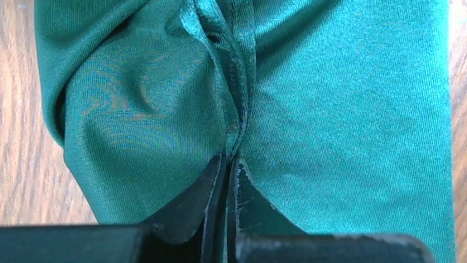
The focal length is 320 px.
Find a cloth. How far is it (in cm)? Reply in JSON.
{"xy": [288, 50], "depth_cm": 13.6}
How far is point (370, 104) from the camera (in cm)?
13.9
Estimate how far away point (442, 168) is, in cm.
14.1
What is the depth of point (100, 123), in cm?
14.1
